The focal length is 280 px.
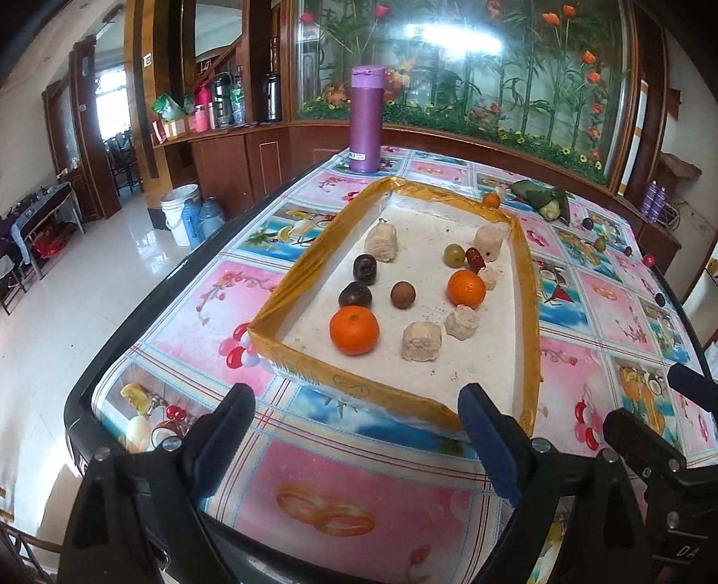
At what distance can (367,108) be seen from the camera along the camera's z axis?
43.2cm

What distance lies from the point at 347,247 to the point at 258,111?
4.986 feet

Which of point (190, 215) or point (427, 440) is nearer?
point (427, 440)

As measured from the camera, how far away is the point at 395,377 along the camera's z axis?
0.186 m

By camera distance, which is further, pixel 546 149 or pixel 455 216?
pixel 546 149

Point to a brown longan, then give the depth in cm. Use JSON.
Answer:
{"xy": [403, 294], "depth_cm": 22.6}

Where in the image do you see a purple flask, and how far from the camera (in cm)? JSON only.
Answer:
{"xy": [367, 126], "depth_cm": 45.6}

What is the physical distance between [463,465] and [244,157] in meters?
1.570

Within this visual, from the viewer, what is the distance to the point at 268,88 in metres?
1.214

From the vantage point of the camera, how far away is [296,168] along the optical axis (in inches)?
56.76

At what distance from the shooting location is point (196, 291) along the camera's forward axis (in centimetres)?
24.6

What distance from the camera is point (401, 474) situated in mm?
134

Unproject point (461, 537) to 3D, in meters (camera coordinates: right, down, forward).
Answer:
(0.058, 0.133, 0.100)

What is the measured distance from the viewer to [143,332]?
20.1 centimetres

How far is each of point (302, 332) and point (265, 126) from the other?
1.466 m

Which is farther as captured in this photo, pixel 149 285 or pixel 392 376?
pixel 149 285

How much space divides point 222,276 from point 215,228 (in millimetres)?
1424

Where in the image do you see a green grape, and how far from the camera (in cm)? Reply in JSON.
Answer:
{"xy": [454, 255], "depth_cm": 27.6}

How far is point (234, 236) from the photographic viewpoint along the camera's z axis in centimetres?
31.9

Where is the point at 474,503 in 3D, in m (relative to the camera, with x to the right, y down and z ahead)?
(0.068, 0.121, 0.116)
